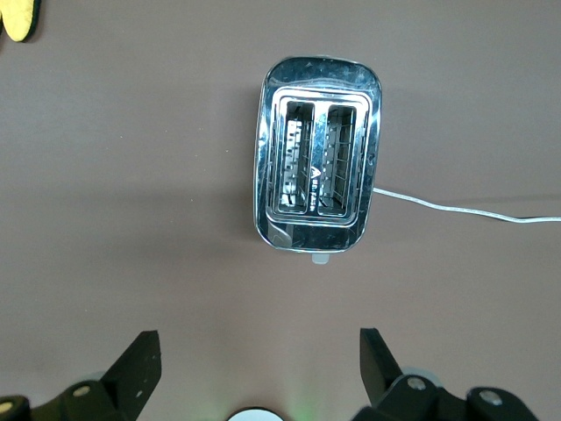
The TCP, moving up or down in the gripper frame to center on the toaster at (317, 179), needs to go 6.9 centimeters up.
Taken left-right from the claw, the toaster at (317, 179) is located 5.8 centimeters to the right.
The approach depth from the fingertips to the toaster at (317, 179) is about 28.0 centimeters.
